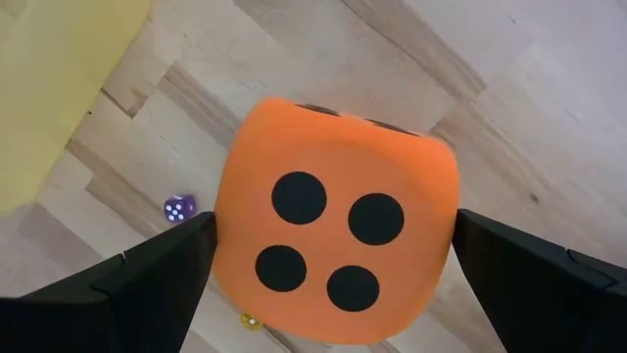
A crop window is centered on the orange-red die at pixel (338, 195). To re-center it on the tiny purple die at pixel (179, 205), which way should it slide, right or left? Left.
To stretch a string straight from the camera to one object, which needs the longer string, the orange-red die at pixel (338, 195) or the tiny purple die at pixel (179, 205)? The tiny purple die.
If you rotated the image a full 360 degrees, which side of the orange-red die at pixel (338, 195) would the tiny purple die at pixel (179, 205) be on, left or right? Left.
If an ultrasonic sensor beside the lens pinged both, which echo would return last: the orange-red die at pixel (338, 195) or the tiny purple die at pixel (179, 205)? The tiny purple die.
